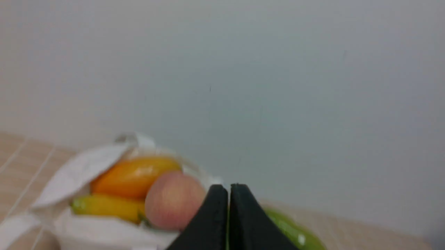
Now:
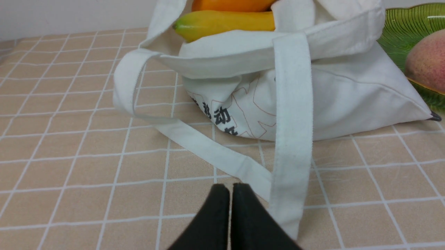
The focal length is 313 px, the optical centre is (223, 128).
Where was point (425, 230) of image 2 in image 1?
out of view
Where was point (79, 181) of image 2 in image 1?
out of view
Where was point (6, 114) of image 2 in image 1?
out of view
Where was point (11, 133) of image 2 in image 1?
out of view
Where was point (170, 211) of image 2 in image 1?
out of view
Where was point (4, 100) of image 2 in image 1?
out of view
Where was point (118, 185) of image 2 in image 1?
out of view
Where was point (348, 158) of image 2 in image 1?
out of view
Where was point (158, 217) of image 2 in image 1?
out of view
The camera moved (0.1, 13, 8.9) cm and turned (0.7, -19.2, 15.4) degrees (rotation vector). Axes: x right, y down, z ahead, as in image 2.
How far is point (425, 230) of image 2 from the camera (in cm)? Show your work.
Match in image 1: out of view, so can't triangulate
Estimated depth ≈ 24.6 cm
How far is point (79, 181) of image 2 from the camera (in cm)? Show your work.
Match in image 1: out of view, so can't triangulate
Estimated depth ≈ 29.5 cm
